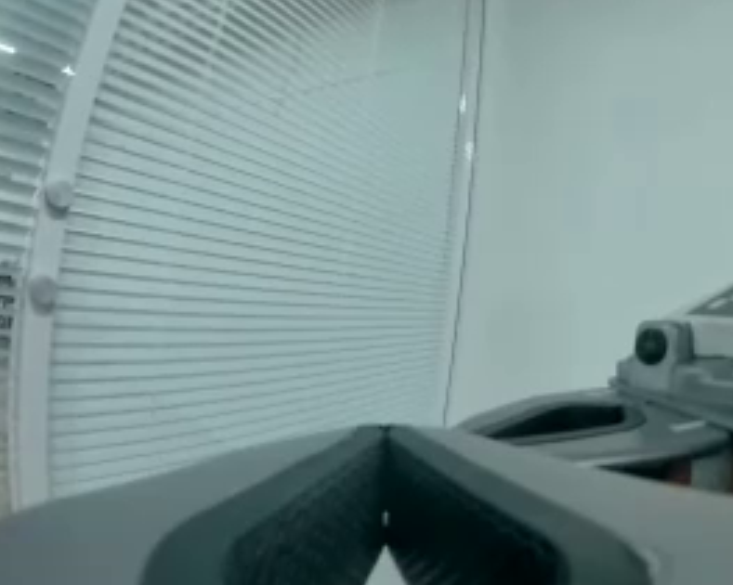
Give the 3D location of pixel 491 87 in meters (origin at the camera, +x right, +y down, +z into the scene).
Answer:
(0.363, -0.587, 1.088)

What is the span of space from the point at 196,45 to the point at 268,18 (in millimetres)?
138

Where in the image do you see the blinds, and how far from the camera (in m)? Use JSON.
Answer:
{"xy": [255, 135], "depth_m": 0.559}

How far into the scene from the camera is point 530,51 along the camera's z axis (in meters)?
1.15

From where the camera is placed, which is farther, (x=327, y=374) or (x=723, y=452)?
(x=327, y=374)

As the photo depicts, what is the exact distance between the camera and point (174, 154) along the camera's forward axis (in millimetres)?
473

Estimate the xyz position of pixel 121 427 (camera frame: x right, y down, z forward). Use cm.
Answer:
(-28.8, 16.6, 46.3)

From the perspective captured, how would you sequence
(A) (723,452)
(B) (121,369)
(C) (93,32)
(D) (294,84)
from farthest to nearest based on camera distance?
(D) (294,84)
(B) (121,369)
(C) (93,32)
(A) (723,452)

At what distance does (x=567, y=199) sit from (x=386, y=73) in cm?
66.9

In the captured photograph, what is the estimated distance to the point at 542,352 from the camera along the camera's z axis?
1.13 metres

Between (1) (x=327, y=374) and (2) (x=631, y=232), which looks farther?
(2) (x=631, y=232)

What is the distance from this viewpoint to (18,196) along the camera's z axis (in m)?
0.35

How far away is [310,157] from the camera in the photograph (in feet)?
2.11

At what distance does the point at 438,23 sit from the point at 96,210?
2.859 feet

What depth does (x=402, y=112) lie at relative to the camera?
817 millimetres

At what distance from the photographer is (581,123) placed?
42.82 inches

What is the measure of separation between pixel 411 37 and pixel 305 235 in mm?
523

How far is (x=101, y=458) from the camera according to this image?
0.45 metres
